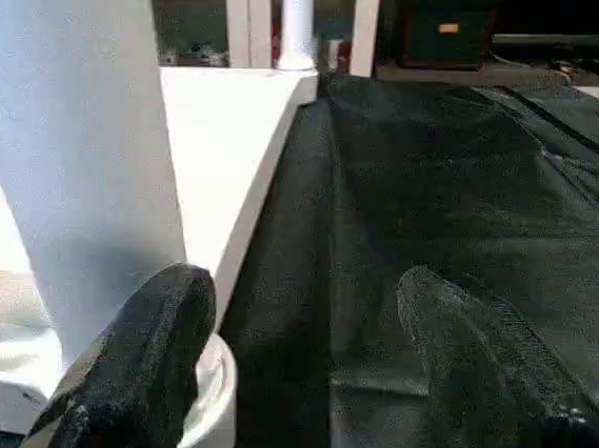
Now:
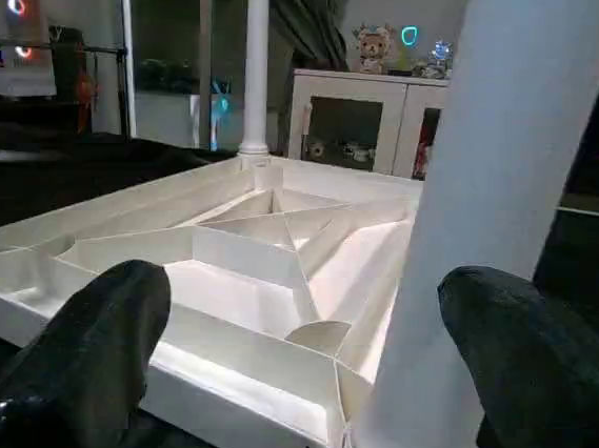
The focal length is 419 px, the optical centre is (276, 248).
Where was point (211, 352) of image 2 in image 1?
out of view
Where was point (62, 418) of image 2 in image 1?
on the gripper
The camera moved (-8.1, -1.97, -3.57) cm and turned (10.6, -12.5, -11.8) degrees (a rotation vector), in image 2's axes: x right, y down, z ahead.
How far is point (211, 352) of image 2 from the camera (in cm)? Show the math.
Match in image 1: out of view, so can't triangulate
Estimated depth ≈ 22.8 cm
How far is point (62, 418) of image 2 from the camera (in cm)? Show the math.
Match in image 1: it moves with the camera, so can't triangulate
Estimated depth ≈ 5.7 cm
